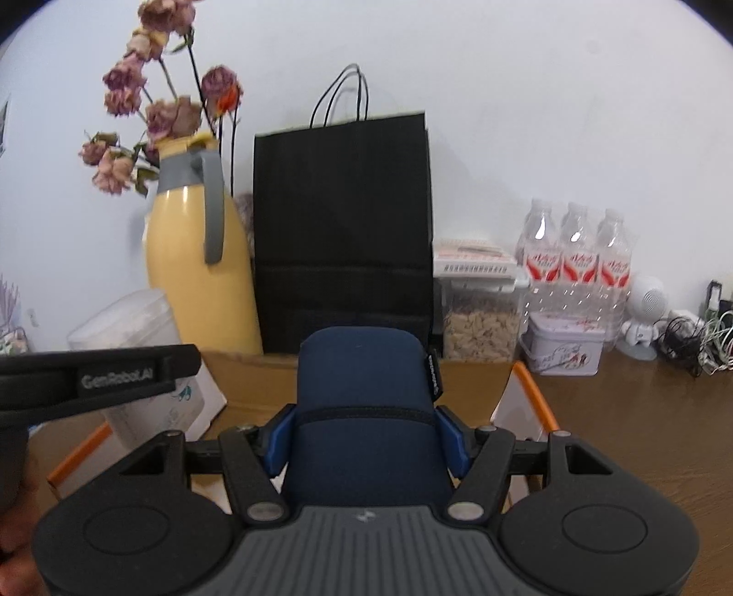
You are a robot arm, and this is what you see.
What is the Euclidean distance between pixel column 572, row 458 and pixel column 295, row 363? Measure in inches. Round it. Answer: about 11 in
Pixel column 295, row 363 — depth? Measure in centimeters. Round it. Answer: about 32 cm
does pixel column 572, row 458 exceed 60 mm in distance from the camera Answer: yes
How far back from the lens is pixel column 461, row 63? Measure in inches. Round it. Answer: about 16 in
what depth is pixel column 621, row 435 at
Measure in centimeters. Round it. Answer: about 27 cm
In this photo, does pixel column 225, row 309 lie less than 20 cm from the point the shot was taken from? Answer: no
